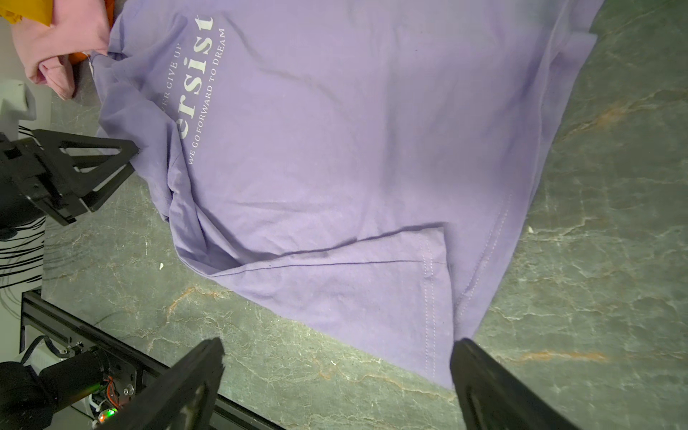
In this image, the depth of point (484, 121) is roughly twenty-one centimetres.
Point (471, 37) is at a depth of twenty-one centimetres.
The distance between the lens and point (377, 223) is twenty-four centimetres.
Taking depth into account, point (484, 121) and point (471, 37) are seven centimetres apart.
The photo places point (405, 22) at a depth of twenty-three centimetres.
Judging by eye, point (572, 264) is nineteen centimetres from the camera.
